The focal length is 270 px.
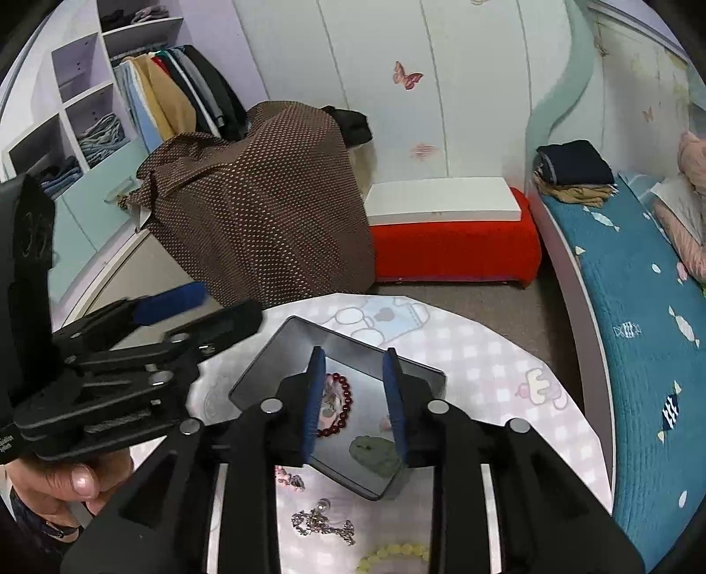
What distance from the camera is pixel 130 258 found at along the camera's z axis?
625 mm

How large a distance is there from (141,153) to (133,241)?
13.25 inches

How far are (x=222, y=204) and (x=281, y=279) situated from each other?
0.238m

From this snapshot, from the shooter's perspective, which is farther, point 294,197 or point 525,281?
point 525,281

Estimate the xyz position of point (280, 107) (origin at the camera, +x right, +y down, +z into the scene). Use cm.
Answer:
(-25.8, -64.1, 79.5)

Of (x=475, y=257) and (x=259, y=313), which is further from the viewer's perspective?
(x=475, y=257)

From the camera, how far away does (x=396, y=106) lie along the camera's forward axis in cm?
95.7

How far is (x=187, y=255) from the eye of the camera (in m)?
0.810

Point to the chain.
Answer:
(324, 523)

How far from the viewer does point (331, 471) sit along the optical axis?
139 mm

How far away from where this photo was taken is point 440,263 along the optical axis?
107.3 cm

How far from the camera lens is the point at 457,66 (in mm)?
747

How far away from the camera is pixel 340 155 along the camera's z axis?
2.657ft

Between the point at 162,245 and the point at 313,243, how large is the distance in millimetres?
528

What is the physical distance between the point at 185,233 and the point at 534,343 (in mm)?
1295

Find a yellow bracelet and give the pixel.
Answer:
(394, 556)

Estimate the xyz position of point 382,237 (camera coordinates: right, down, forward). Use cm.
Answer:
(11.7, -19.5, 104.8)

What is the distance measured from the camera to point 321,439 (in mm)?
214

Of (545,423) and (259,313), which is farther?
(545,423)
